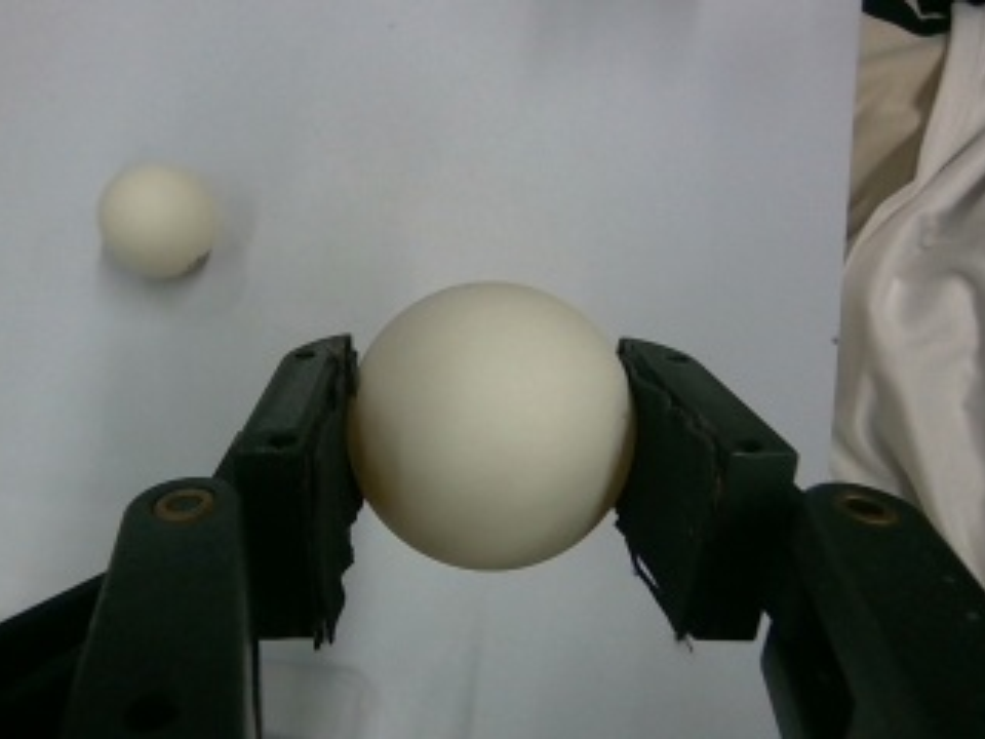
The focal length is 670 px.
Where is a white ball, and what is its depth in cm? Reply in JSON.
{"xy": [490, 420], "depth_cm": 7.3}
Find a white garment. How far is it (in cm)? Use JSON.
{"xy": [952, 407], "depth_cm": 28.2}
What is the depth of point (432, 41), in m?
0.273
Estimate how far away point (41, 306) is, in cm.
25.7
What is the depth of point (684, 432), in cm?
7.1
